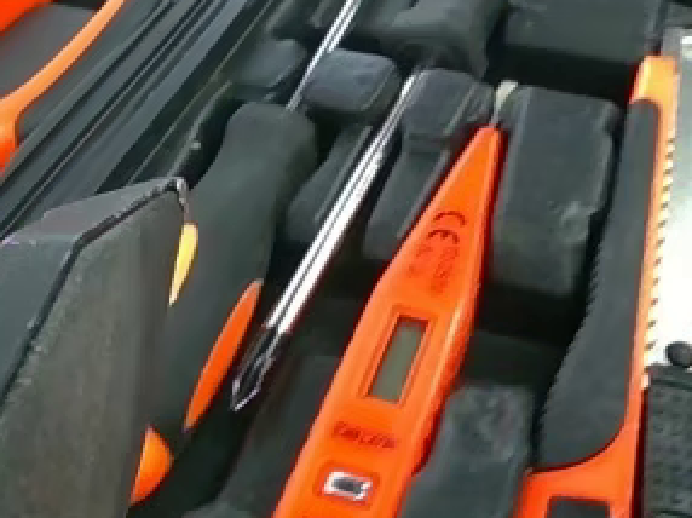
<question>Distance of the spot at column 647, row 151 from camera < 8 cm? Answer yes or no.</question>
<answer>no</answer>
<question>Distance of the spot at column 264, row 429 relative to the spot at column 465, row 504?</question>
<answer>38 mm</answer>
